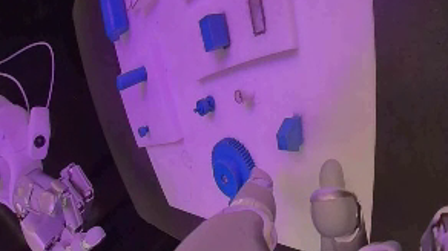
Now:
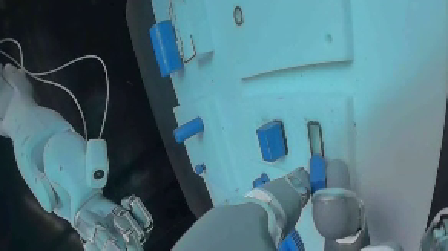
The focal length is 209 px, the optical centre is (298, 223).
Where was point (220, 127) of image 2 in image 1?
[163, 69]
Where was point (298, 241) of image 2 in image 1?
[247, 155]
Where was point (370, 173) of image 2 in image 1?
[311, 25]
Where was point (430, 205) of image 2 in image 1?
[374, 31]
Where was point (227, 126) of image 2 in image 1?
[171, 62]
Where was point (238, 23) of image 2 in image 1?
out of view
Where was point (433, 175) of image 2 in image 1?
out of view
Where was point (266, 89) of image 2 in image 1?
out of view
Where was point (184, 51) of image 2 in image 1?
out of view
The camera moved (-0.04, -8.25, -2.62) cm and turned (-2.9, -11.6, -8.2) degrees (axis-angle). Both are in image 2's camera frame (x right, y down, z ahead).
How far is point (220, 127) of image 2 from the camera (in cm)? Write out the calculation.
Match in image 1: (163, 69)
Lens distortion: too large to triangulate
Depth by eye ~ 23.7 cm
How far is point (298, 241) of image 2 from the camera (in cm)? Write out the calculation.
Match in image 1: (247, 155)
Lens distortion: too large to triangulate
Depth by eye ~ 22.5 cm
